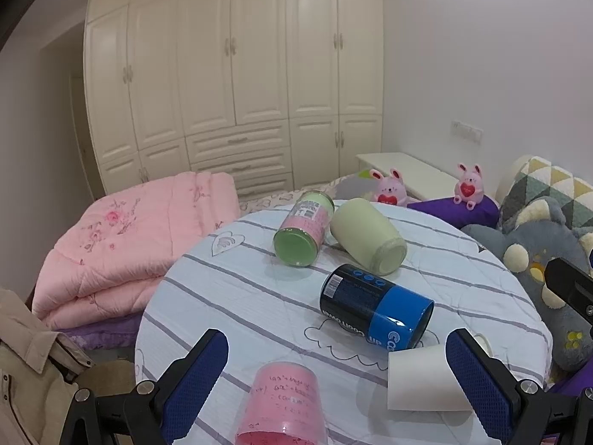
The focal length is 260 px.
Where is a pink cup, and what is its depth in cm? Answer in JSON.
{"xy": [282, 422], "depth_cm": 14.7}
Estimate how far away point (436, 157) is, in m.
1.528
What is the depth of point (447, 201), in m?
0.875
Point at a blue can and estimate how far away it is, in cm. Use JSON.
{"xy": [391, 316], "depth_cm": 23.3}
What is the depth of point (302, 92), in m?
1.672
